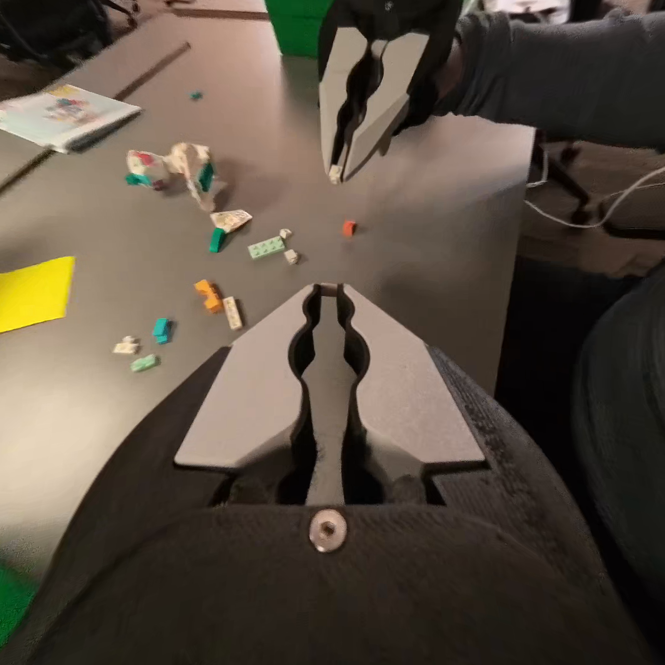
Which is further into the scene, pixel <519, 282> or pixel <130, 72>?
pixel <130, 72>
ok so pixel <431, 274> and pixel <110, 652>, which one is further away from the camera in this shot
pixel <431, 274>
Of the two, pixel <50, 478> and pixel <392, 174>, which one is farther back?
pixel <392, 174>
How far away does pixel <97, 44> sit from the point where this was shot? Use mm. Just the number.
2082
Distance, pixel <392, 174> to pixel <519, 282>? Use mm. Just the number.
200
